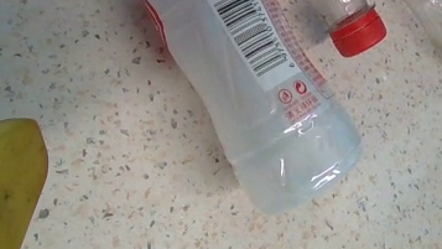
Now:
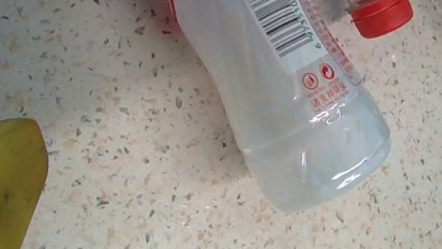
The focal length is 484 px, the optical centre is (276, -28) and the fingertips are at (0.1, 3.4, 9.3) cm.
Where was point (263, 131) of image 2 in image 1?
[245, 143]
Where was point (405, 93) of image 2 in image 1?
[390, 107]
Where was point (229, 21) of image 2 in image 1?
[212, 47]
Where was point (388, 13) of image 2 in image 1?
[362, 32]
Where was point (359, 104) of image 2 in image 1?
[331, 115]
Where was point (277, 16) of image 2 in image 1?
[254, 41]
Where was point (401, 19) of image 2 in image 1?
[374, 37]
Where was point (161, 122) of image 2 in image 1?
[159, 141]
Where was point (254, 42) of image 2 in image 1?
[235, 65]
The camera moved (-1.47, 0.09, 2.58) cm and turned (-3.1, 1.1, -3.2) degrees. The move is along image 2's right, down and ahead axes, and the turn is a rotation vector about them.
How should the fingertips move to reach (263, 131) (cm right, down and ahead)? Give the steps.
Match in image 1: (245, 143)
Lens distortion: small
With the camera's turn undone = (245, 143) rotated by (3.1, -1.1, 3.2) degrees = (228, 112)
Shift in x = 228 - 263 = -35 px
Pixels from centre = 228 - 276 = -48 px
Depth = (focal length * move right - pixels from centre * move ahead) / shift = (484 * (-1.47) - (-48) * 2.58) / (-35) = (-711.48 - (-123.84)) / (-35) = -587.64 / (-35) = 16.8 cm
Right of the camera = (x - centre x) * depth / focal length = (263 - 276) * 16.8 / 484 = -0.5 cm
Down from the camera = (y - centre y) * depth / focal length = (131 - (-28)) * 16.8 / 484 = 5.5 cm
Offset = (right, down, depth) - fingertips = (-0.5, 5.5, 16.8) - (0.1, 3.4, 9.3) = (-0.6, 2.1, 7.5) cm
Would the fingertips close on that exact spot? no
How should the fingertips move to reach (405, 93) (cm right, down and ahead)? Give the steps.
Match in image 1: (390, 107)
Lens distortion: small
With the camera's turn undone = (390, 107) rotated by (3.1, -1.1, 3.2) degrees = (372, 84)
Shift in x = 372 - 405 = -33 px
Pixels from centre = 372 - 276 = 96 px
Depth = (focal length * move right - pixels from centre * move ahead) / shift = (484 * (-1.47) - 96 * 2.58) / (-33) = (-711.48 - 247.68) / (-33) = -959.16 / (-33) = 29.1 cm
Right of the camera = (x - centre x) * depth / focal length = (405 - 276) * 29.1 / 484 = 7.8 cm
Down from the camera = (y - centre y) * depth / focal length = (93 - (-28)) * 29.1 / 484 = 7.3 cm
Offset = (right, down, depth) - fingertips = (7.8, 7.3, 29.1) - (0.1, 3.4, 9.3) = (7.7, 3.9, 19.8) cm
Would the fingertips close on that exact spot? no
